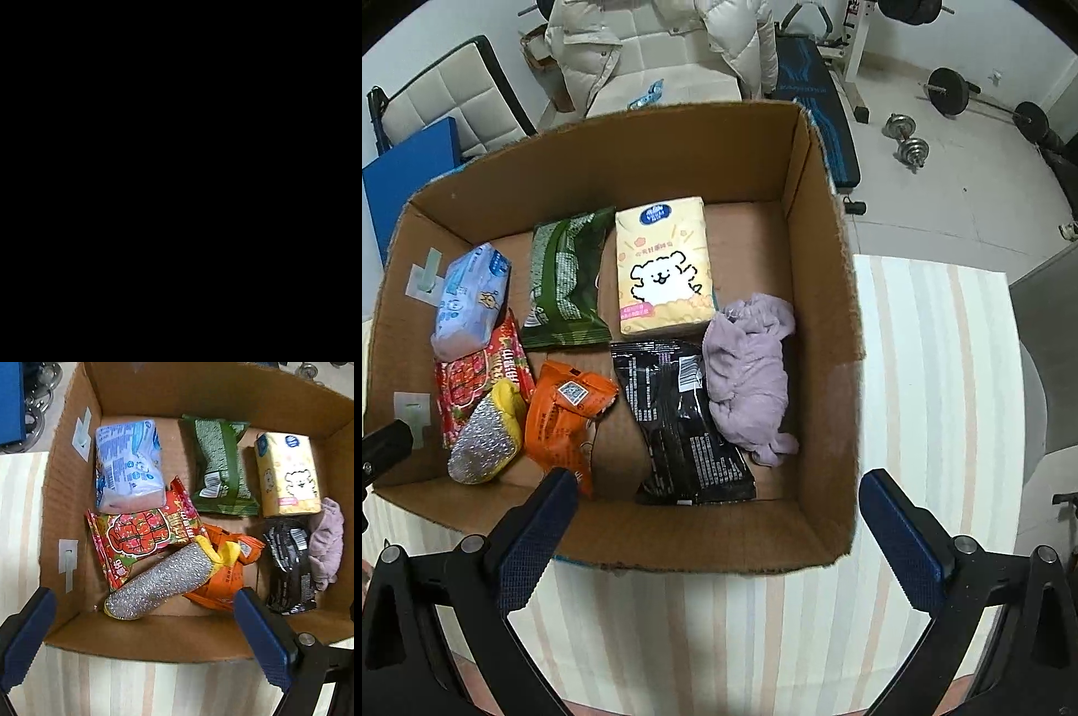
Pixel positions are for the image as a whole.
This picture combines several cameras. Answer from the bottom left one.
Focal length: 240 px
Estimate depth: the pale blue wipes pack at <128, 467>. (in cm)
It's roughly 20.8 cm from the lens.

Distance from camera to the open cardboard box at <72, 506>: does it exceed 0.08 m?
yes

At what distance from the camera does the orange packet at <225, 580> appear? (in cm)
Its depth is about 22.6 cm.

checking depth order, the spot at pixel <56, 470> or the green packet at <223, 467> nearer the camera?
The spot at pixel <56, 470> sits closer.

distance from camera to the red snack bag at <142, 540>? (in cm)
About 22.4 cm.

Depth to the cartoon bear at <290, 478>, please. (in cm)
Close to 23.4 cm.

